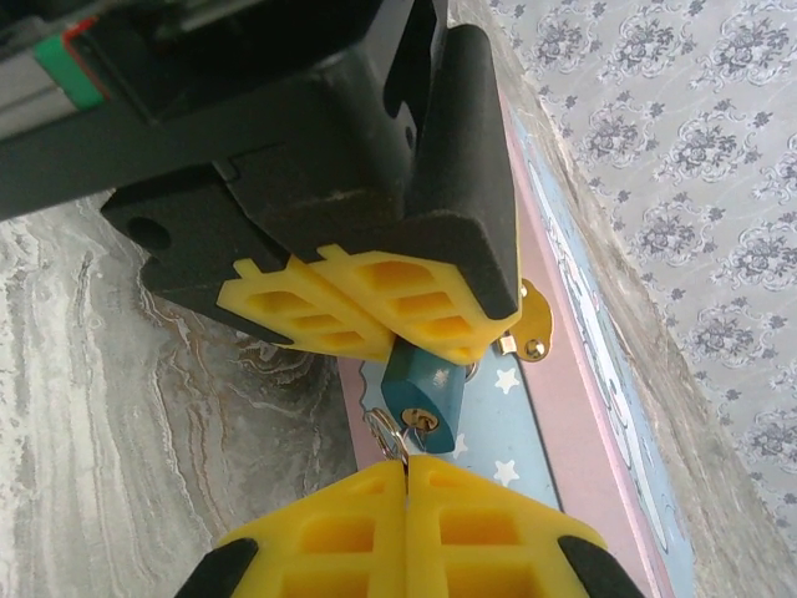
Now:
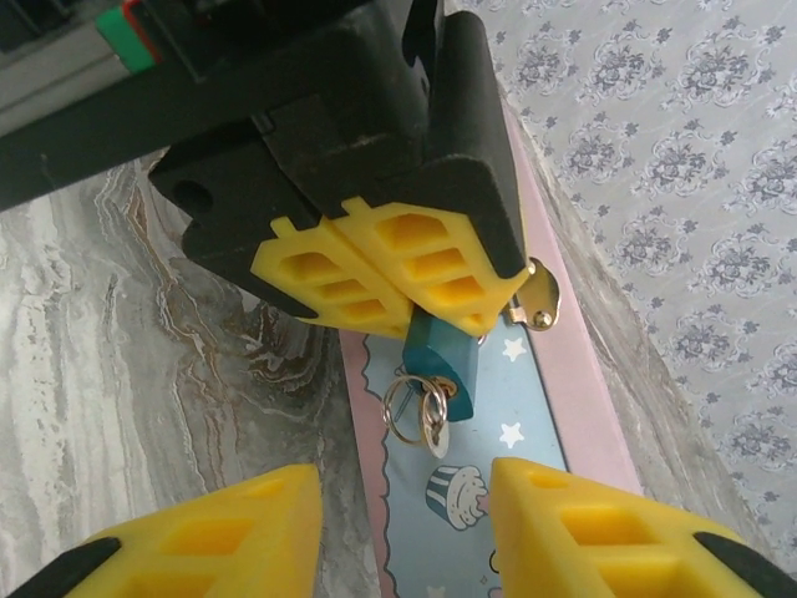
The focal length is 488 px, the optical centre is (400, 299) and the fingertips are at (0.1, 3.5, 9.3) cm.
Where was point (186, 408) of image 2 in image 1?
[166, 400]
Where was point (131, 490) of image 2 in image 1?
[101, 492]
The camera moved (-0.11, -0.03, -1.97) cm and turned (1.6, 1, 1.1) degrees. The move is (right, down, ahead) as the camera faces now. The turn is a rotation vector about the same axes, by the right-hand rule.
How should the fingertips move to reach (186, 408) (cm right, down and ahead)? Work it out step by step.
In image 1: (166, 400)
Lens distortion: small
Corrected for the turn = (166, 400) rotated by (-1.6, -1, -1.1) degrees = (156, 420)
Parallax in x = 156 - 186 = -30 px
Pixels from centre = 156 - 400 = -244 px
Depth = (focal length * move right - pixels from centre * move ahead) / parallax = (488 * (-0.11) - (-244) * (-1.97)) / (-30) = (-53.68 - 480.68) / (-30) = -534.36 / (-30) = 17.8 cm
Right of the camera = (x - centre x) * depth / focal length = (186 - 400) * 17.8 / 488 = -7.8 cm
Down from the camera = (y - centre y) * depth / focal length = (408 - 299) * 17.8 / 488 = 4.0 cm
From the fingertips = (right, down, depth) - fingertips = (-7.8, 4.0, 17.8) - (0.1, 3.5, 9.3) = (-7.9, 0.5, 8.5) cm
Would closing now pinch that exact spot? no
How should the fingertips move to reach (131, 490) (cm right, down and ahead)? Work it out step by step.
In image 1: (101, 492)
Lens distortion: small
Corrected for the turn = (101, 492) rotated by (-1.6, -1, -1.1) degrees = (90, 516)
Parallax in x = 90 - 131 = -41 px
Pixels from centre = 90 - 400 = -310 px
Depth = (focal length * move right - pixels from centre * move ahead) / parallax = (488 * (-0.11) - (-310) * (-1.97)) / (-41) = (-53.68 - 610.7) / (-41) = -664.38 / (-41) = 16.2 cm
Right of the camera = (x - centre x) * depth / focal length = (131 - 400) * 16.2 / 488 = -8.9 cm
Down from the camera = (y - centre y) * depth / focal length = (490 - 299) * 16.2 / 488 = 6.3 cm
From the fingertips = (right, down, depth) - fingertips = (-8.9, 6.3, 16.2) - (0.1, 3.5, 9.3) = (-9.0, 2.8, 6.9) cm
Would closing now pinch that exact spot? no
